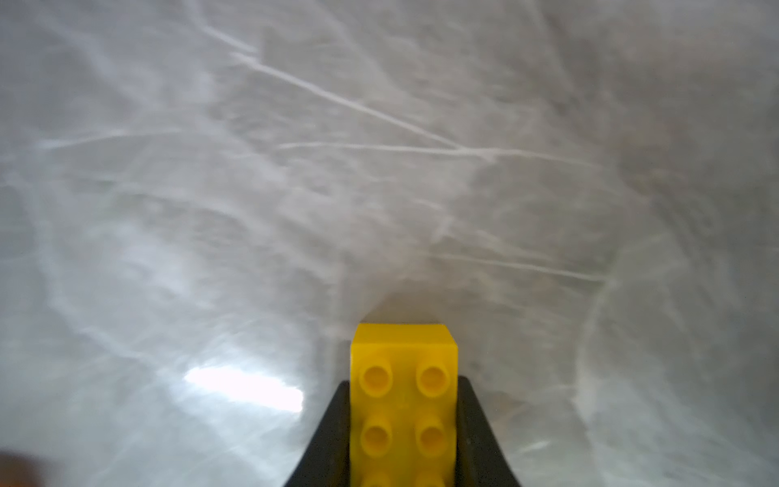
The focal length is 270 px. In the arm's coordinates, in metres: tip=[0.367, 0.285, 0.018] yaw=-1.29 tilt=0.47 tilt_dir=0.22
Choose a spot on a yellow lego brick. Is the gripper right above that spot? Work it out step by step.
Yellow lego brick: pixel (403, 350)
Where the gripper would land: (388, 398)
Gap right in the picture ≈ 0.004 m
Gap up in the picture ≈ 0.021 m
Picture right, in the arm's axes = (cos(yaw), sin(yaw)) = (cos(-1.29), sin(-1.29)) = (0.277, -0.961)
Picture up, in the arm's axes = (-sin(yaw), cos(yaw)) = (0.961, 0.277)
Move = gap right × picture right + gap up × picture up = 0.004 × (0.277, -0.961) + 0.021 × (0.961, 0.277) = (0.021, 0.002) m
Goal = tip + move = (0.367, 0.285) + (0.021, 0.002) = (0.388, 0.287) m
Length of the move = √(0.021² + 0.002²) = 0.021 m
Lined up (within 0.02 m)? 0.021 ≥ 0.02, so no
